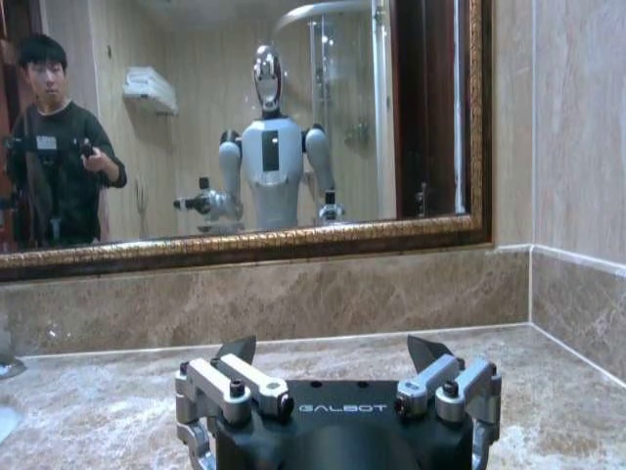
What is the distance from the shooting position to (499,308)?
0.653 metres

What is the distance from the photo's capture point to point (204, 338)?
682 millimetres

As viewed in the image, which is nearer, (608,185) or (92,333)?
(608,185)

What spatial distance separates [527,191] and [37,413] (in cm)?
92.6

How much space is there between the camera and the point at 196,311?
26.74 inches

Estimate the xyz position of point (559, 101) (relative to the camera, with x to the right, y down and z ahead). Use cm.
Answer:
(42.7, -18.5, 55.0)

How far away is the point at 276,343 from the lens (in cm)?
66.8

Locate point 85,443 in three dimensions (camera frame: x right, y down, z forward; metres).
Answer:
(-0.311, 0.204, 0.430)

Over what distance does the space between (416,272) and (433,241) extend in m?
0.059

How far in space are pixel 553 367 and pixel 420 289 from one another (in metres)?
0.237

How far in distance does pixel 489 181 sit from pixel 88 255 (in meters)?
0.837

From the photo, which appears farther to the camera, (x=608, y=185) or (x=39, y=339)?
(x=39, y=339)

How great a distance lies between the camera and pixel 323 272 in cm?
66.3

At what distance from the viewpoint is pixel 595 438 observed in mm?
367

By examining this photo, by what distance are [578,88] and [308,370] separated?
0.566m

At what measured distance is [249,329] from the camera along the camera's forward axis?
2.224ft

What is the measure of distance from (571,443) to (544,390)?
9.8cm

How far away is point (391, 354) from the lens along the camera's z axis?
1.923ft

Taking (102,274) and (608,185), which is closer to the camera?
(608,185)

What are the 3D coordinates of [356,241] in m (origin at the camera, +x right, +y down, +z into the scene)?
(0.084, -0.002, 0.648)

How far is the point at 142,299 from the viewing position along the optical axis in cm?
68.2
